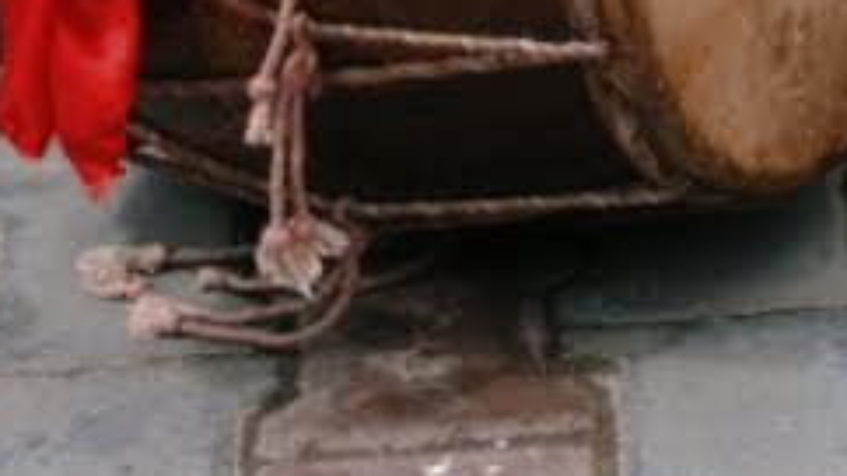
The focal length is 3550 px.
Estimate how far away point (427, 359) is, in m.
3.332
